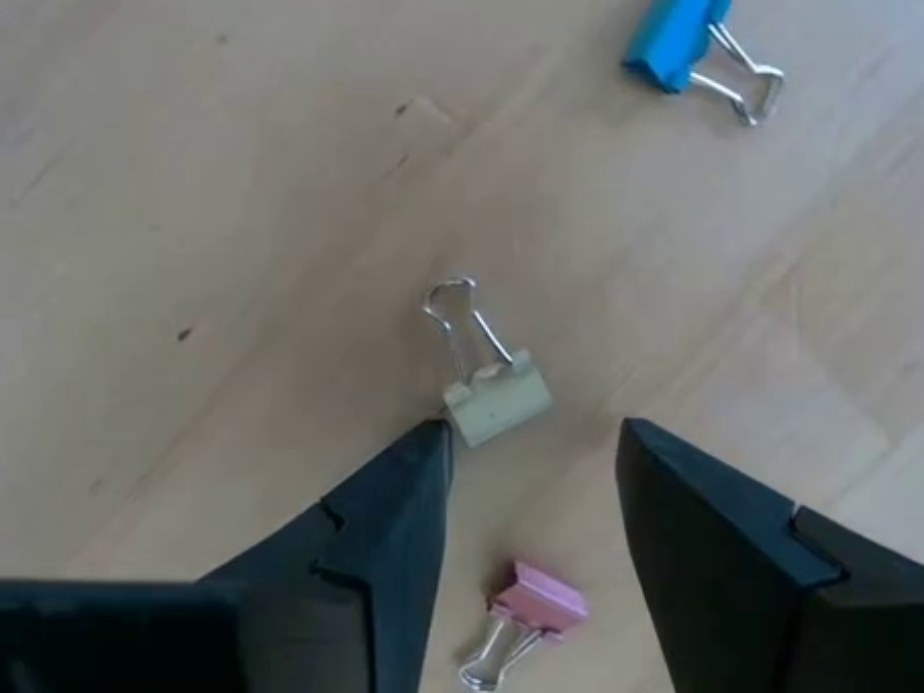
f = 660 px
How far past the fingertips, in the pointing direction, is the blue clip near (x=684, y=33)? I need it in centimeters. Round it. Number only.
1
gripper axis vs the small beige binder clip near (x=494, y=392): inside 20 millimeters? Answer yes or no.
Yes
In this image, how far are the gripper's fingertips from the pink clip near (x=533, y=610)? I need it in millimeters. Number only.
33
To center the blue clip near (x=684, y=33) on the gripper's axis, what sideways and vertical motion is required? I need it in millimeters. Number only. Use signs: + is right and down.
(24, -64)
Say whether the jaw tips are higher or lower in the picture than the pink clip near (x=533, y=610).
Higher
